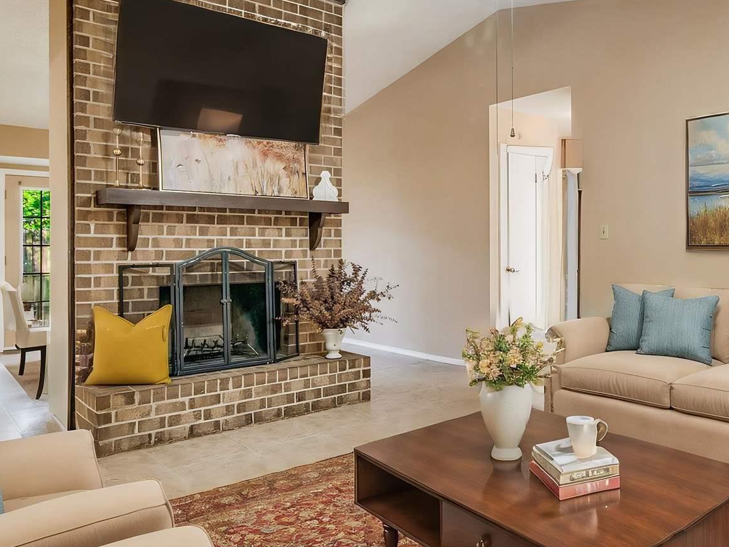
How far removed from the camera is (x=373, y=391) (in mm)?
5030

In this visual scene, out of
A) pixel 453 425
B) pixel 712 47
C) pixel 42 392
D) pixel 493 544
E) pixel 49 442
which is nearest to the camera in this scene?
pixel 493 544

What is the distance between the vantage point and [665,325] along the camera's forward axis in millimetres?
3480

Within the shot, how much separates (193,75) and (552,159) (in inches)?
144

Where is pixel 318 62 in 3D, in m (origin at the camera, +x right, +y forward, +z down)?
(-0.31, 4.57, -1.53)

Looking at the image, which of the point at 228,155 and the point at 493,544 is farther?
the point at 228,155

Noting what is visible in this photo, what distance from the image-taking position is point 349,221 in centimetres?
736

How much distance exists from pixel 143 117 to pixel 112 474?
203 cm

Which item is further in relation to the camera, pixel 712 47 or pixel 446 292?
pixel 446 292

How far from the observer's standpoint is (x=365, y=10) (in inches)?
196

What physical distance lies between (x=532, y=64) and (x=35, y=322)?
6376mm

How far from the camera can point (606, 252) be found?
439 cm

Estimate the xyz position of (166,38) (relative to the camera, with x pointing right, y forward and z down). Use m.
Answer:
(-1.17, 3.96, -1.43)

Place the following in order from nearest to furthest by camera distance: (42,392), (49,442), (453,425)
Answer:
(49,442) < (453,425) < (42,392)

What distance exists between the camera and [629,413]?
10.5ft

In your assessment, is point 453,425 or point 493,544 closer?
point 493,544

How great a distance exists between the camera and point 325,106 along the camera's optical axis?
188 inches

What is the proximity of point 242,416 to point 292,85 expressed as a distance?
226 centimetres

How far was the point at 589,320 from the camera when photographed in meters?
3.86

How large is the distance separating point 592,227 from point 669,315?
116 centimetres

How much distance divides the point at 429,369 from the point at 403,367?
28 cm

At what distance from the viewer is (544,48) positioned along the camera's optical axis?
15.9ft

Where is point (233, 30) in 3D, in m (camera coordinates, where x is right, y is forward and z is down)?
(-0.82, 4.18, -1.58)
